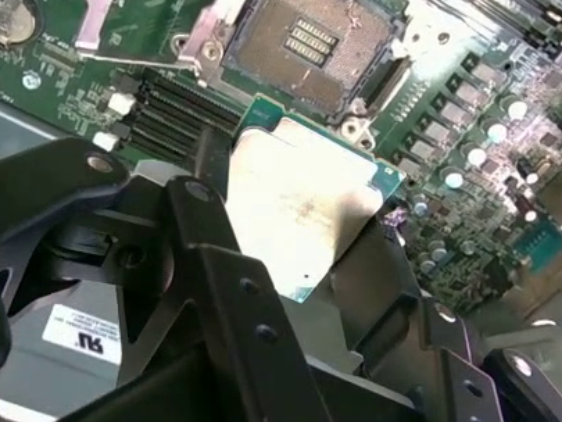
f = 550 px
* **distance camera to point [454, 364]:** 10 cm
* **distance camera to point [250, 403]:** 6 cm
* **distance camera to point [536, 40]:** 23 cm
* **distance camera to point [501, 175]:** 27 cm
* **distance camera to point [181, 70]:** 24 cm
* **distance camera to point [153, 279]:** 11 cm
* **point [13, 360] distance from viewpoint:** 15 cm
